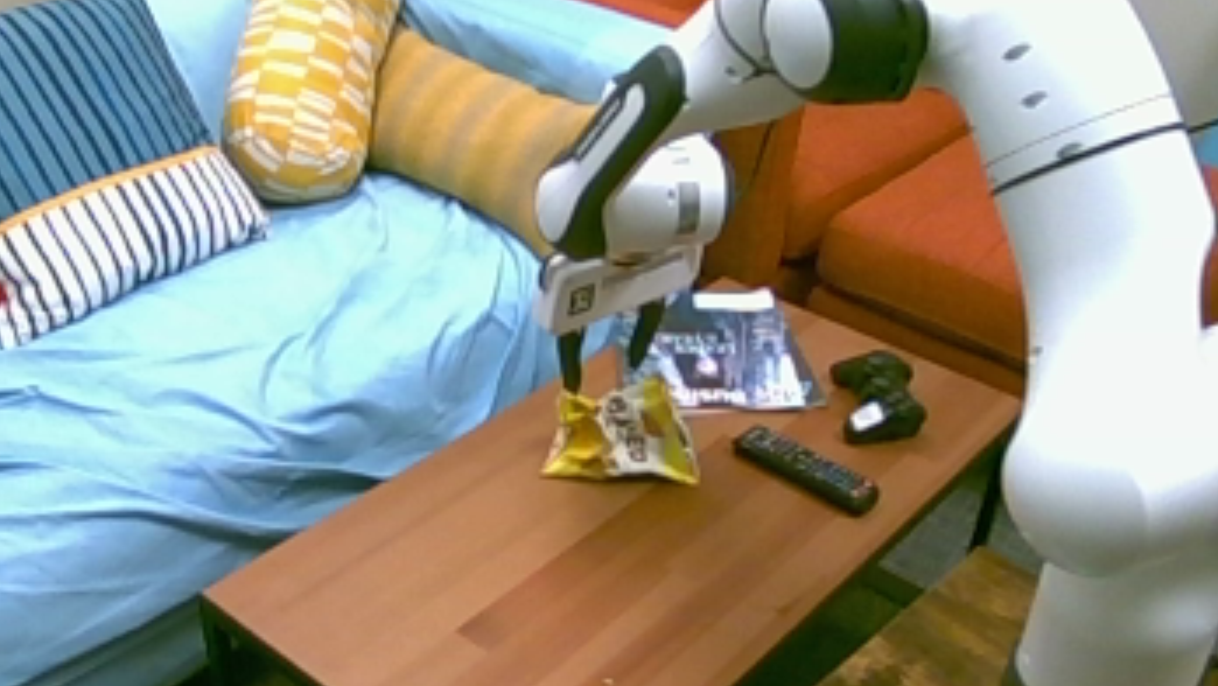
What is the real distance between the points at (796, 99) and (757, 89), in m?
0.034
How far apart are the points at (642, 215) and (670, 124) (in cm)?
14.2
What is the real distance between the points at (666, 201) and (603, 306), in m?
0.206
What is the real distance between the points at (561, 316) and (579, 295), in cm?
2.7
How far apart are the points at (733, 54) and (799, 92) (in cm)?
5.8
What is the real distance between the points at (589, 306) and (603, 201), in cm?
23.4
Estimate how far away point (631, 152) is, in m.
1.105
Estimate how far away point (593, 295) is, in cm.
137.7
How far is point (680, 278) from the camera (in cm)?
144.3
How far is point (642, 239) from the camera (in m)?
1.216
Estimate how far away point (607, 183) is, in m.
1.143
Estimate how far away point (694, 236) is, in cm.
123.8
